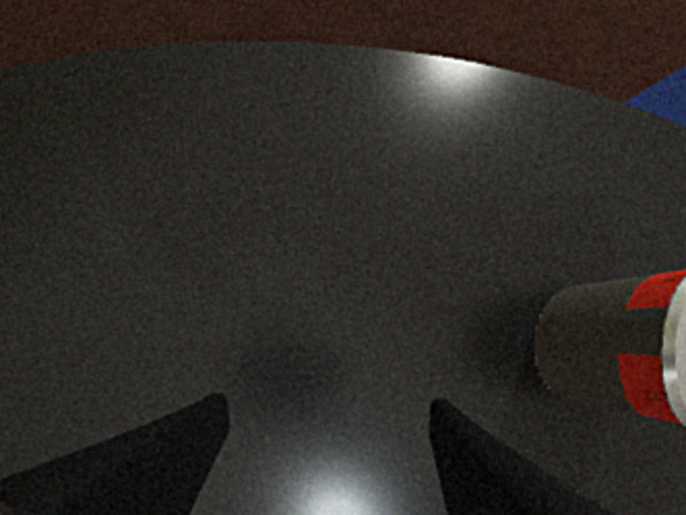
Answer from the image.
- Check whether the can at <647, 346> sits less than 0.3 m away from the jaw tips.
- yes
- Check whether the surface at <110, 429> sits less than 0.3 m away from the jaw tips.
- yes
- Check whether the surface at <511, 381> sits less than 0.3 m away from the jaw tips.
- yes
